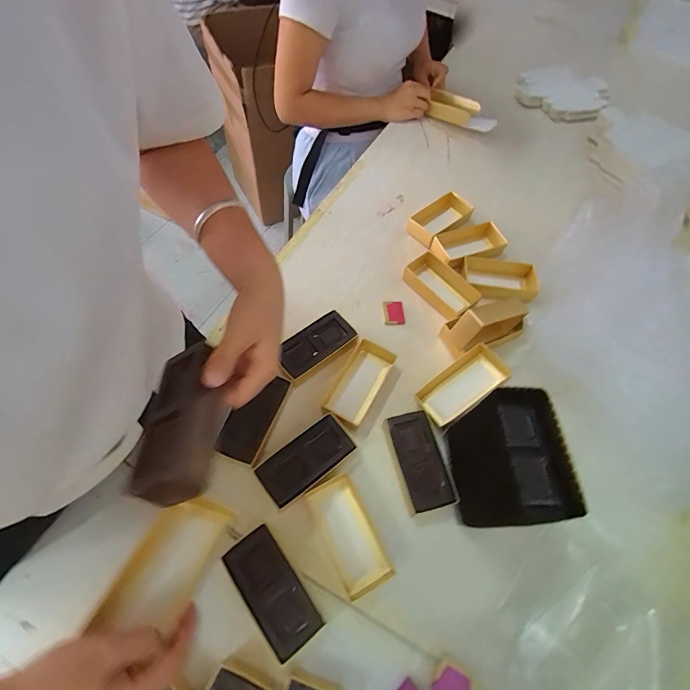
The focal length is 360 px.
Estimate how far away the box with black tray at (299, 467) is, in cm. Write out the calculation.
Edge pixels: (266, 491), (345, 432)
Actual size ~ 11.9 cm
Apparent size = sqrt((345 - 266)**2 + (491 - 432)**2) = 99 px
Depth = focal length * actual size / apparent size = 360 * 11.9 / 99 = 43.3 cm
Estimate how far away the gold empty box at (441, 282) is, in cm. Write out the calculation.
Edge pixels: (412, 261), (466, 310)
Actual size ~ 11.8 cm
Apparent size = sqrt((466 - 412)**2 + (310 - 261)**2) = 73 px
Depth = focal length * actual size / apparent size = 360 * 11.8 / 73 = 58.2 cm
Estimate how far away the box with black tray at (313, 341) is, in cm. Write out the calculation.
Edge pixels: (281, 367), (348, 323)
Actual size ~ 11.3 cm
Apparent size = sqrt((348 - 281)**2 + (367 - 323)**2) = 80 px
Depth = focal length * actual size / apparent size = 360 * 11.3 / 80 = 50.9 cm
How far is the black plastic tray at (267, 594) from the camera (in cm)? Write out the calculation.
Edge pixels: (241, 540), (304, 645)
Actual size ~ 12.7 cm
Apparent size = sqrt((304 - 241)**2 + (645 - 540)**2) = 122 px
Depth = focal length * actual size / apparent size = 360 * 12.7 / 122 = 37.5 cm
